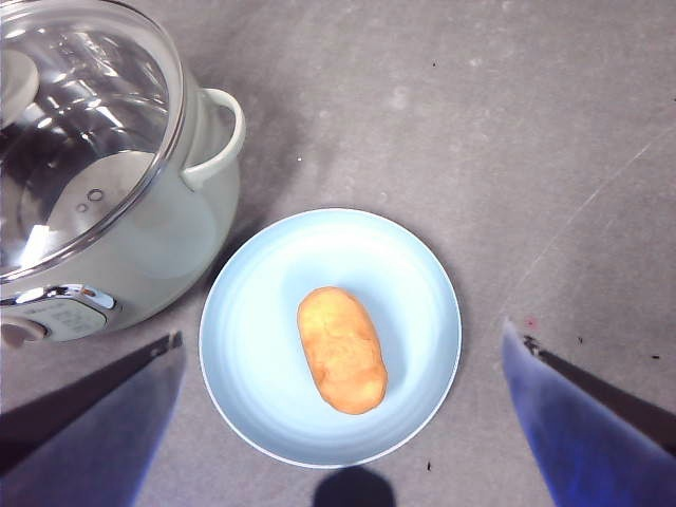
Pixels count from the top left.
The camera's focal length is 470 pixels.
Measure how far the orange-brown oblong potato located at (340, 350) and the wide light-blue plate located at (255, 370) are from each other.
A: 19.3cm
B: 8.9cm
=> B
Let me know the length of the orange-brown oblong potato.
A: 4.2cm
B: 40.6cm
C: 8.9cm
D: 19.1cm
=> C
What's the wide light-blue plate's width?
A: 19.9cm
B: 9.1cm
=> A
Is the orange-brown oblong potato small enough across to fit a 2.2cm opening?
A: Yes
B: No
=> B
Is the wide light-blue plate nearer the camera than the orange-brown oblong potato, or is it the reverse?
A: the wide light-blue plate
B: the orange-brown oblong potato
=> B
